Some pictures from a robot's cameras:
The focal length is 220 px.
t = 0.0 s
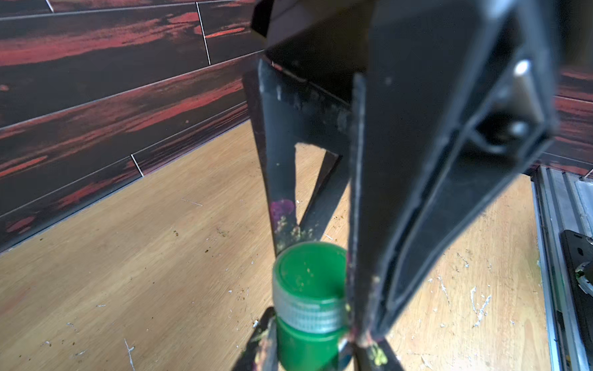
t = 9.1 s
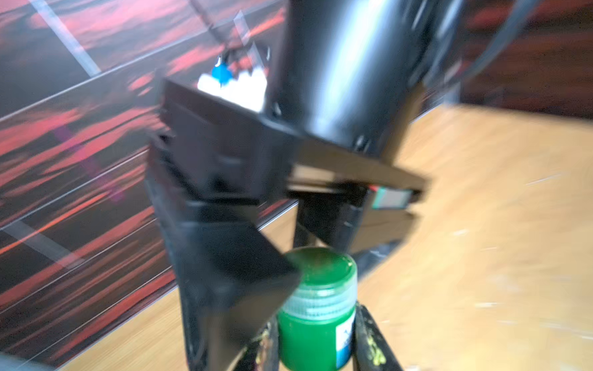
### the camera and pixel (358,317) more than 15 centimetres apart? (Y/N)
N

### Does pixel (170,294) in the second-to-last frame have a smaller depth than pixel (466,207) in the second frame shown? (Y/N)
Y

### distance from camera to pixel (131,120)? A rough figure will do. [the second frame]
37 centimetres

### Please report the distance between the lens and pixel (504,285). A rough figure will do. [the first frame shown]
30 centimetres

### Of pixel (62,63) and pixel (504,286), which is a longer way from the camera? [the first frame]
pixel (62,63)

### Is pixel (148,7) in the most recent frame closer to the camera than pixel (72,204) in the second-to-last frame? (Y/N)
Y

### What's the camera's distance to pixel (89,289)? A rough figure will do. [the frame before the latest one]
32 centimetres

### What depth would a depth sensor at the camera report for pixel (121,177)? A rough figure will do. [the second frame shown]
40 centimetres

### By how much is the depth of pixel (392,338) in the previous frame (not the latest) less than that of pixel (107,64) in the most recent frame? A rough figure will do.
7 centimetres

